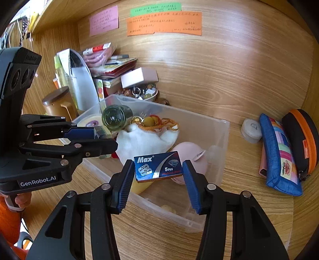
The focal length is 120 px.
Relative to the camera, the small white pot at (251, 130) sits at a depth of two hundred thirty-nine millimetres.
The depth of the blue Max razor-blade box at (157, 166) is one hundred twenty-one millimetres.
The point at (114, 76) has a depth from the camera of two hundred sixty-nine millimetres.
In camera coordinates, the point at (121, 229) has a depth of one hundred thirty-one millimetres.
